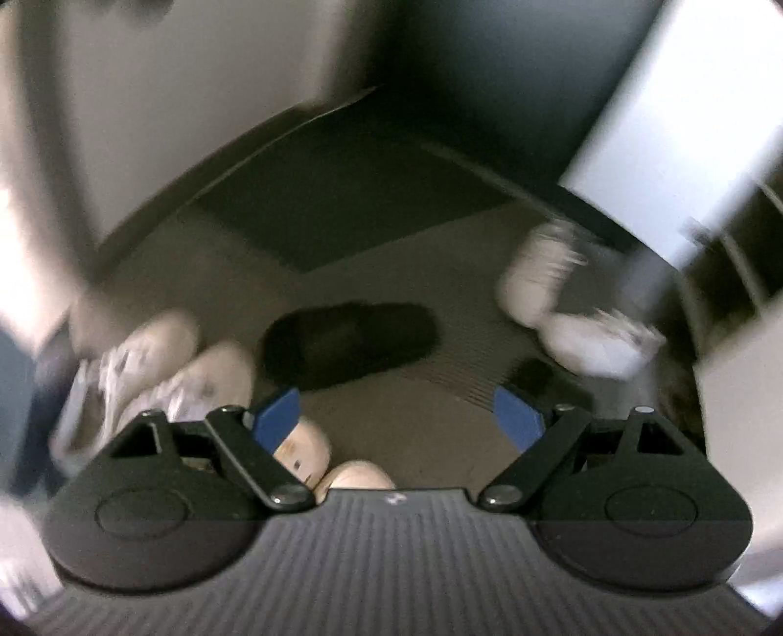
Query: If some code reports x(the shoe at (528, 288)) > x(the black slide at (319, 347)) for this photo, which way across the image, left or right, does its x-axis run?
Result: right
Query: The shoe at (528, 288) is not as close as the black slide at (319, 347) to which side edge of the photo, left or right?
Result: left
